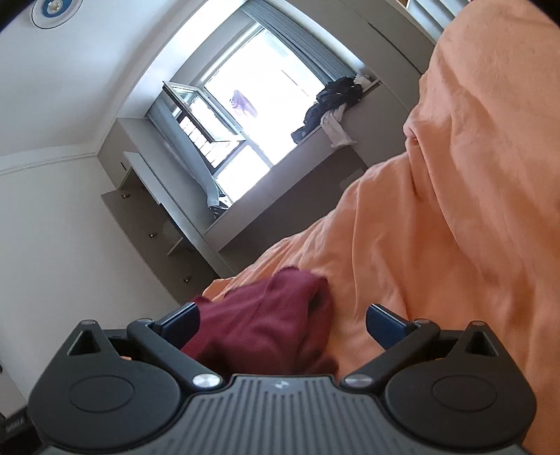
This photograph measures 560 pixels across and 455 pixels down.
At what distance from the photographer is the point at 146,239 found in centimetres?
226.7

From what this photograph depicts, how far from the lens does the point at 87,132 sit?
203.4 cm

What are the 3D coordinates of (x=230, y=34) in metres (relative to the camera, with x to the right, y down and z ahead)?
(-0.520, -2.094, 1.966)

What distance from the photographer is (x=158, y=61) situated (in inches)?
70.29

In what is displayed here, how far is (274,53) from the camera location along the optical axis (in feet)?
7.263

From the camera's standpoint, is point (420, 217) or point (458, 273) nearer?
point (458, 273)

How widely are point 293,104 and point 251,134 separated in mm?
530

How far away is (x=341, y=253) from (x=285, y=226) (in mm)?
2201

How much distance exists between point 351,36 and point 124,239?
249.9cm

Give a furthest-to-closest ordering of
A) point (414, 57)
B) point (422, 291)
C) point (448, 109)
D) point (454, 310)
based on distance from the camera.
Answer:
point (414, 57) → point (448, 109) → point (422, 291) → point (454, 310)

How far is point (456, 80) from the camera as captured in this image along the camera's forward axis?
0.853 ft

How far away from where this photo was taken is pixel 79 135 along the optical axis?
1.956 m

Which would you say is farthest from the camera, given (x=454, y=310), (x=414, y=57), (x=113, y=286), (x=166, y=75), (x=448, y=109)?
(x=166, y=75)

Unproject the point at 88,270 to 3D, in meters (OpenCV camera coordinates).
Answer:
(-1.551, 0.233, 1.637)

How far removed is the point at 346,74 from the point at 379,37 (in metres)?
0.540

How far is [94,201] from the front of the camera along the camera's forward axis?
1984 mm

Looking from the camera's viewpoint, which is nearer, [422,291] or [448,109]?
[422,291]

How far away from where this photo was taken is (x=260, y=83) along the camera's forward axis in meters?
2.409

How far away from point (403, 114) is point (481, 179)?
164.4 cm

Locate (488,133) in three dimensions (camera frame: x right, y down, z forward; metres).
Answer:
(0.179, -0.093, 0.156)

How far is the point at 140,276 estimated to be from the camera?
2016 mm

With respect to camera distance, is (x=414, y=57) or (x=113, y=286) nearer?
(x=414, y=57)

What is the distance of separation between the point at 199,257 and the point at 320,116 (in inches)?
73.22
